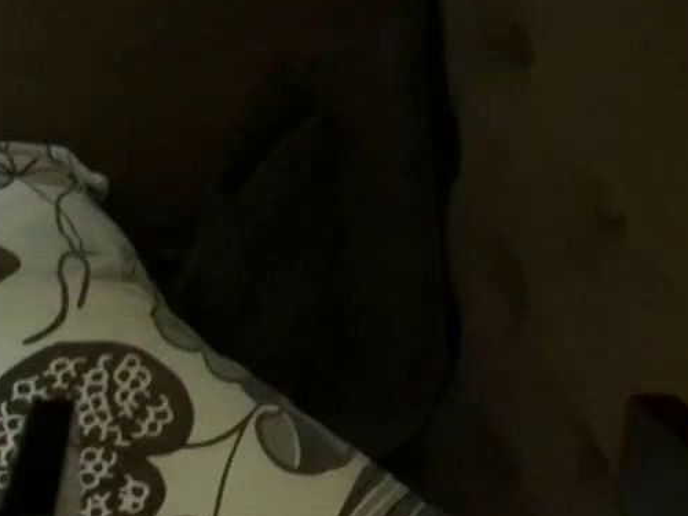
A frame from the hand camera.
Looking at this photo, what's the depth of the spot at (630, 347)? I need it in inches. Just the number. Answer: 25.0
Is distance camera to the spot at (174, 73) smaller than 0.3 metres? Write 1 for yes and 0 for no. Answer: 0
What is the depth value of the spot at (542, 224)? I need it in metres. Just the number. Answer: 0.683
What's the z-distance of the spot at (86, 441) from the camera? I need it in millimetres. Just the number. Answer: 503
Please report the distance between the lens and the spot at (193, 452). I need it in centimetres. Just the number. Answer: 52.8
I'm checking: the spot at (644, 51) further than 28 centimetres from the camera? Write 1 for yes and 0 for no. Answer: 1
